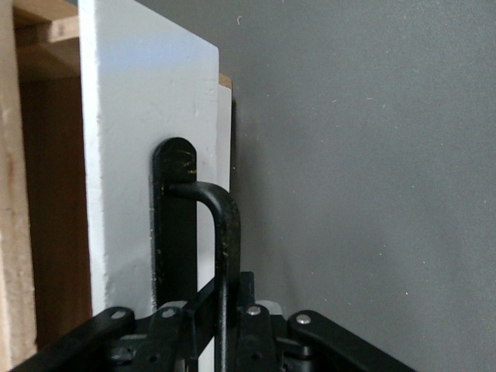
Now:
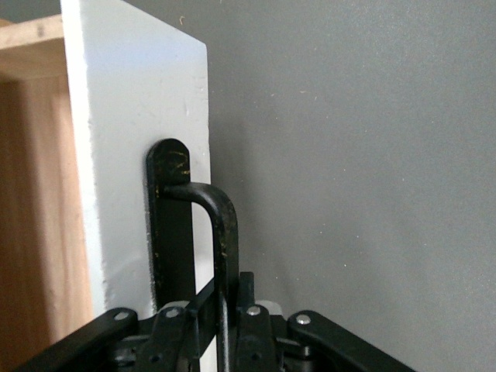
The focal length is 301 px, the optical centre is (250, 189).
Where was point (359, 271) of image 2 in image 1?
[420, 300]
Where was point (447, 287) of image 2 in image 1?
out of view
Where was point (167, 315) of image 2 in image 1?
on the gripper
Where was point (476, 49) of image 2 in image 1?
out of view
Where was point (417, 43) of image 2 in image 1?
out of view
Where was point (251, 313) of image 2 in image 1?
on the gripper
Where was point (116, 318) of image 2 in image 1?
on the gripper
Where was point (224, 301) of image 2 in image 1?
moved
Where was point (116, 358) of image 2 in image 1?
on the gripper
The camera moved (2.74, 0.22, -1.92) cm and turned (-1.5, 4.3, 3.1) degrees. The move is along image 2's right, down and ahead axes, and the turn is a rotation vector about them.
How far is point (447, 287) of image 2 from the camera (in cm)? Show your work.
In image 1: out of view, so can't triangulate
Estimated depth ≈ 27.1 cm
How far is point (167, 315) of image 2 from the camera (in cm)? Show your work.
In image 1: it moves with the camera, so can't triangulate
Estimated depth ≈ 11.1 cm
